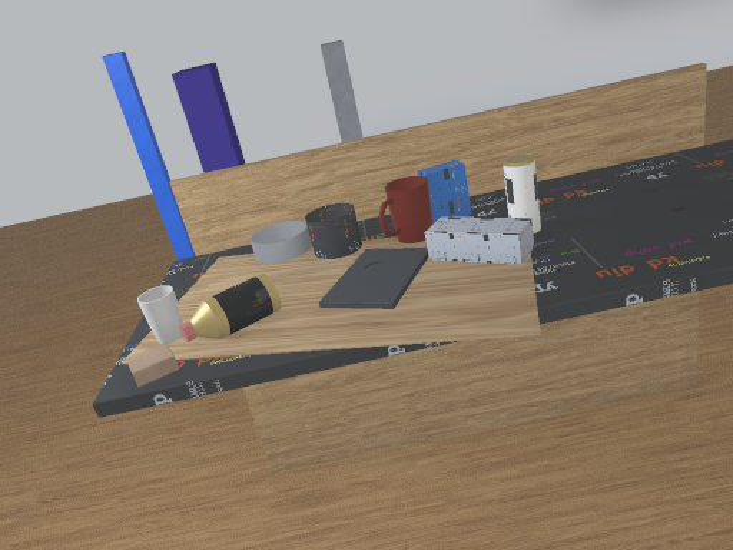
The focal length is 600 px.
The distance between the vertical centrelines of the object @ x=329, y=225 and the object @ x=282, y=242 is 12.5 cm.
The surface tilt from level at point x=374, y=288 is 0 degrees.
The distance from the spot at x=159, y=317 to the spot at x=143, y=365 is 10.2 cm.
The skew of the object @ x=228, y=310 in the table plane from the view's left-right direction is 36 degrees.
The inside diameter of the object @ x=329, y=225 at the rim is 9.4 cm.
